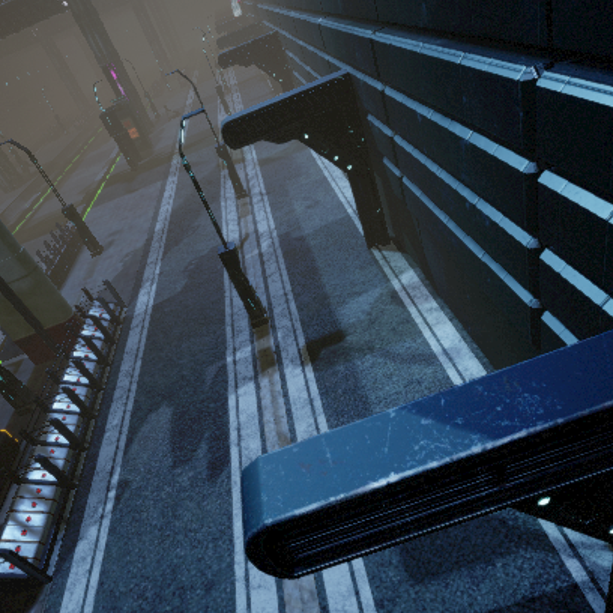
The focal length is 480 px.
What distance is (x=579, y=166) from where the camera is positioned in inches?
177

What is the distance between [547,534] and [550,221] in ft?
15.4

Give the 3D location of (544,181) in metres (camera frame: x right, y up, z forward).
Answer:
(2.51, 1.28, 5.22)

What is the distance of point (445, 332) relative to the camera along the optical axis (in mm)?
11258

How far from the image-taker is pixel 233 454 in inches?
404

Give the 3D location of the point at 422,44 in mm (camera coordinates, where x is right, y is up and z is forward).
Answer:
(1734, 3801, 7635)

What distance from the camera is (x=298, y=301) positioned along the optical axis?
47.9ft

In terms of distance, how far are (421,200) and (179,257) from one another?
41.7ft

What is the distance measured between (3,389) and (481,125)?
46.3 feet

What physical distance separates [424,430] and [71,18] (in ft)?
277

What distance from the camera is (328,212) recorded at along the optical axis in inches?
754

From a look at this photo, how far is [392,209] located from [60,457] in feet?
36.8

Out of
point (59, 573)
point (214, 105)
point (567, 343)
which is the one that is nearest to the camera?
point (567, 343)

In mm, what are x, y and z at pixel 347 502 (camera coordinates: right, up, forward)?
(256, -1211, 2814)

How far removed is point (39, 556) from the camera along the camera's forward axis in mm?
9402

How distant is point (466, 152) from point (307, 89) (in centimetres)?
721

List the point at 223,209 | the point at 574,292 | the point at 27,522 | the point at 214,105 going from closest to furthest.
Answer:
the point at 574,292, the point at 27,522, the point at 223,209, the point at 214,105

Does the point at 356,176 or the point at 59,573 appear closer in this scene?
the point at 59,573

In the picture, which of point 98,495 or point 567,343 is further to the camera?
point 98,495

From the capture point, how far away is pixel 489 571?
6.61 metres

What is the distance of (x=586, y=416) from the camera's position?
274cm

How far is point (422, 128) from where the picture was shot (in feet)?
28.4

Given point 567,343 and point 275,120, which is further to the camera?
point 275,120
